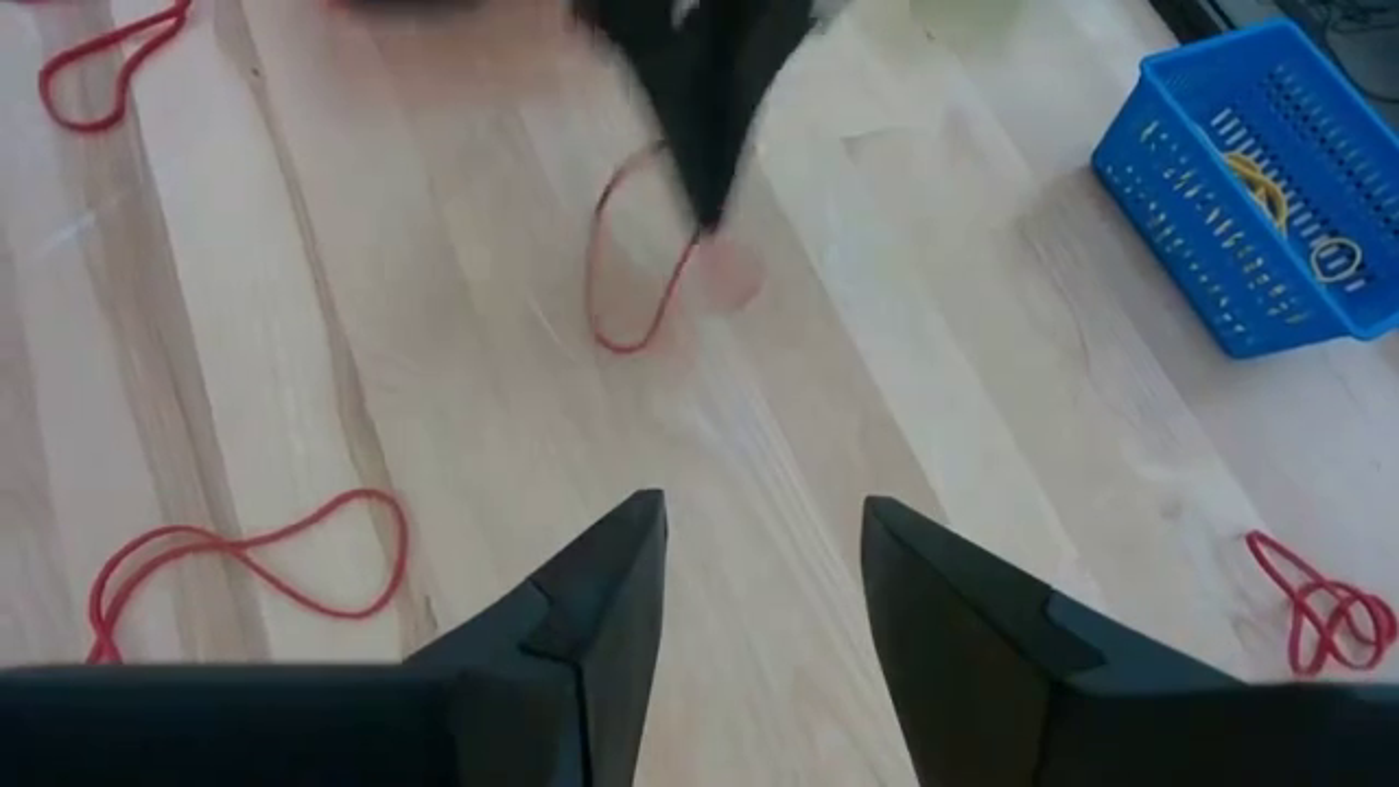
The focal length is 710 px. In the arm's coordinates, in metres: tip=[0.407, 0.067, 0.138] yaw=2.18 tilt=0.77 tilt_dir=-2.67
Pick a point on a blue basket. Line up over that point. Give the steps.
Blue basket: at (1247, 95)
Going straight down, the gripper lands at: (677, 614)
Gap right in the picture ~ 0.296 m
Gap up in the picture ~ 0.268 m
Picture right, in the arm's axes = (cos(yaw), sin(yaw)) = (cos(2.18), sin(2.18)) = (-0.572, 0.820)
Picture up, in the arm's axes = (-sin(yaw), cos(yaw)) = (-0.820, -0.572)
Move = gap right * picture right + gap up * picture up = 0.296 * (-0.572, 0.820) + 0.268 * (-0.820, -0.572) = (-0.389, 0.089) m
Target = tip + move = (0.407, 0.067) + (-0.389, 0.089) = (0.018, 0.156) m
Length of the move = sqrt((-0.389)**2 + 0.089**2) = 0.399 m
Lined up to begin with (within 0.02 m)? 0.399 >= 0.02, so no
